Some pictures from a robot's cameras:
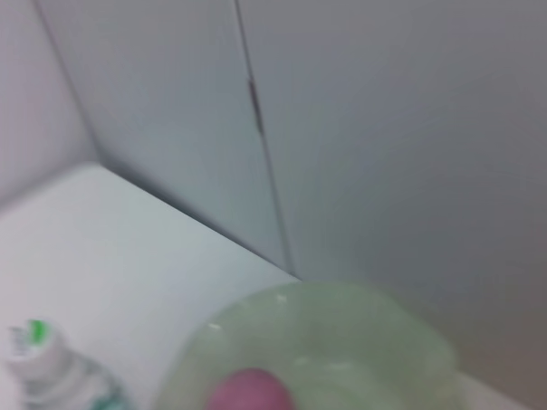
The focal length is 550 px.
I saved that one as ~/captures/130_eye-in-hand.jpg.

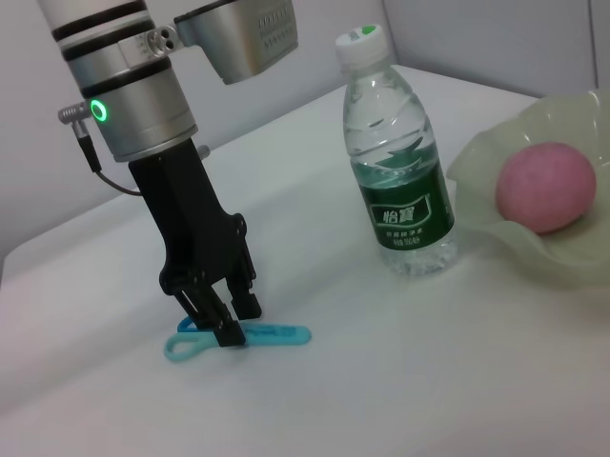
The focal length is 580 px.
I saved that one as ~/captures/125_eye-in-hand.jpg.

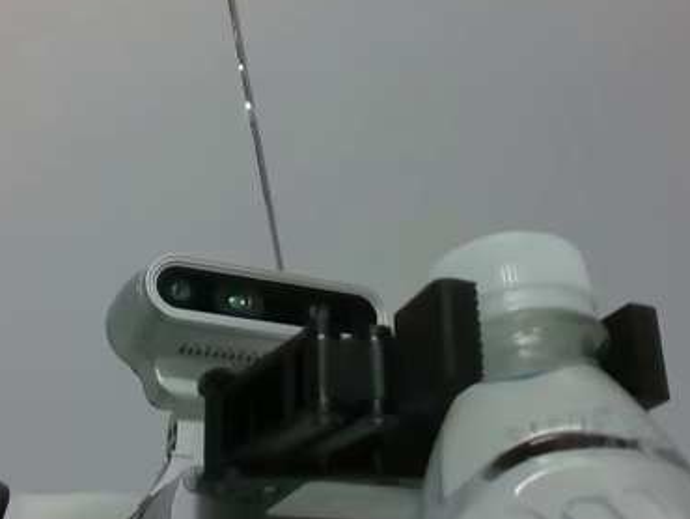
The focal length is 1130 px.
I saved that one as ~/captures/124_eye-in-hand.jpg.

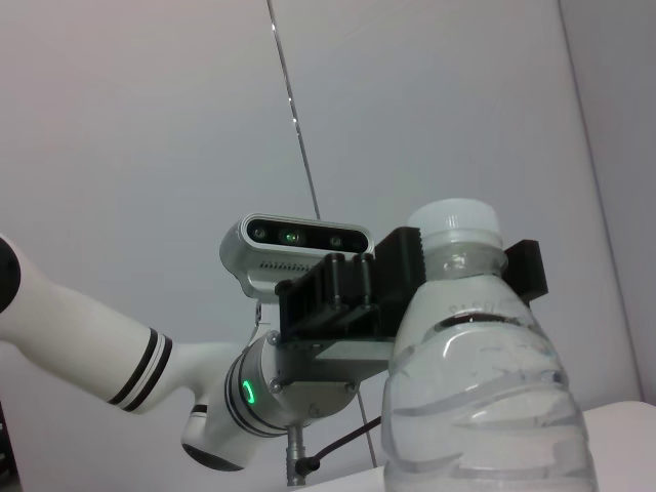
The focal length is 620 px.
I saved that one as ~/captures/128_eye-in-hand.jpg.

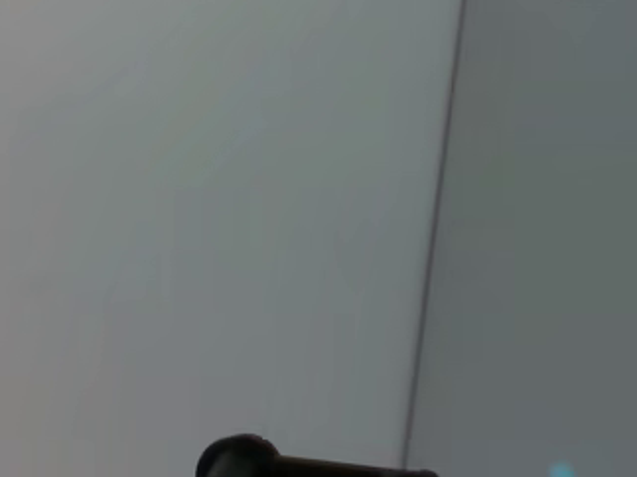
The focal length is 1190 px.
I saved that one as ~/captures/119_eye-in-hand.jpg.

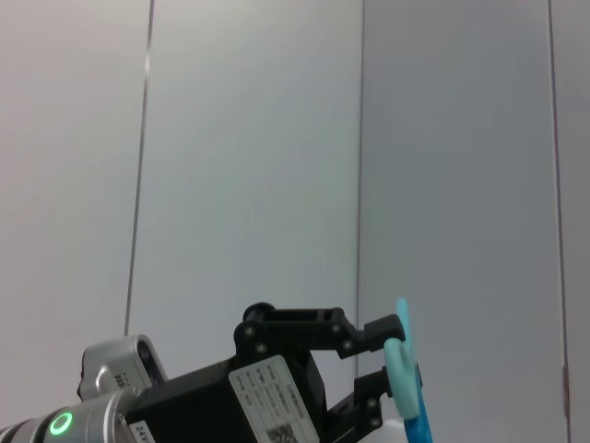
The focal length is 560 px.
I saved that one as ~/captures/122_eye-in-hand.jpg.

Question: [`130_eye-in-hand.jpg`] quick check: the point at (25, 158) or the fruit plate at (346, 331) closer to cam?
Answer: The fruit plate at (346, 331)

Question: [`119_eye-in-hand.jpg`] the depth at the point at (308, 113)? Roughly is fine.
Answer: Roughly 87 cm

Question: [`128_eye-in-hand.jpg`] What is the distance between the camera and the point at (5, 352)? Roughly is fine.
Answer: Roughly 70 cm

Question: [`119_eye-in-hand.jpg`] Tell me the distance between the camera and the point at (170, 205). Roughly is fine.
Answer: Roughly 81 cm

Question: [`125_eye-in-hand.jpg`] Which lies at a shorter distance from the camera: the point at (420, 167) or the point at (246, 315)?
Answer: The point at (420, 167)

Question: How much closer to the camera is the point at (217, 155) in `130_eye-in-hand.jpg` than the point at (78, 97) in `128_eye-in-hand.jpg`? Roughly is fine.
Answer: 18 cm

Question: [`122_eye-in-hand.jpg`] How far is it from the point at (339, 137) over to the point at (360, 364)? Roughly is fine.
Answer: Roughly 37 cm

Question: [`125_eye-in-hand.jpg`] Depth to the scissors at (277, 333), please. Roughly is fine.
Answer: Roughly 42 cm

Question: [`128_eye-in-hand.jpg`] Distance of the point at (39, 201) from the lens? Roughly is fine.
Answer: Roughly 70 cm

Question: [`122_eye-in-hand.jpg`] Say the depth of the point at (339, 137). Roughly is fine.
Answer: Roughly 94 cm

